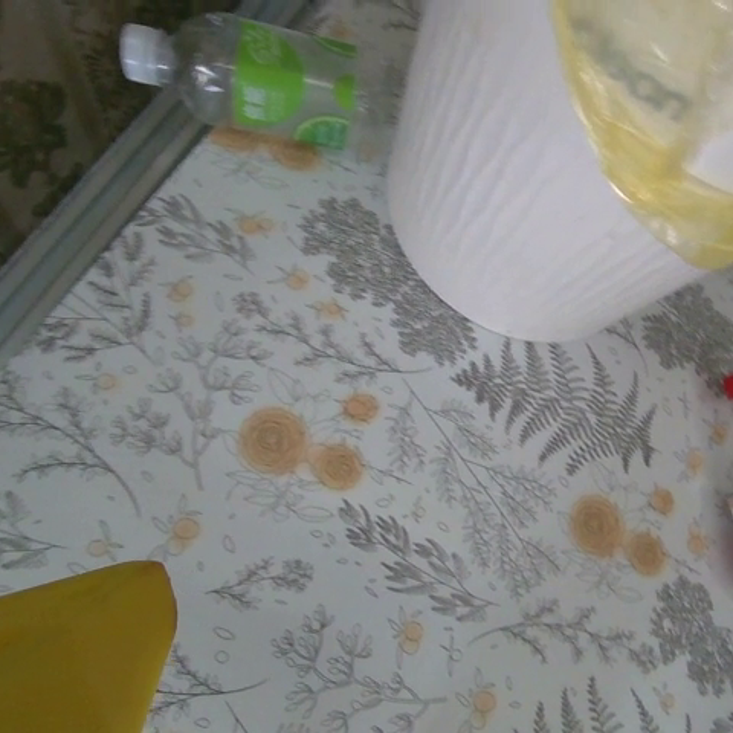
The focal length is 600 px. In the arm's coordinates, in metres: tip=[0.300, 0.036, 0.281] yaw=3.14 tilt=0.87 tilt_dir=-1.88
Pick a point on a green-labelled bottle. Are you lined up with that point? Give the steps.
Green-labelled bottle: pixel (255, 78)
Going straight down, the gripper lands at: (305, 592)
Gap right in the image ≈ -0.058 m
Gap up in the image ≈ 0.291 m
Image right, in the arm's axes = (cos(yaw), sin(yaw)) = (cos(3.14), sin(3.14)) = (-1.000, 0.002)
Image up, in the arm's axes = (-sin(yaw), cos(yaw)) = (-0.002, -1.000)
Move = gap right × image right + gap up × image up = -0.058 × (-1.000, 0.002) + 0.291 × (-0.002, -1.000) = (0.057, -0.291) m
New position = tip + move = (0.300, 0.036) + (0.057, -0.291) = (0.357, -0.255) m
Length of the move = √(0.057² + (-0.291)²) = 0.297 m
Lined up (within 0.02 m)? 0.297 ≥ 0.02, so no
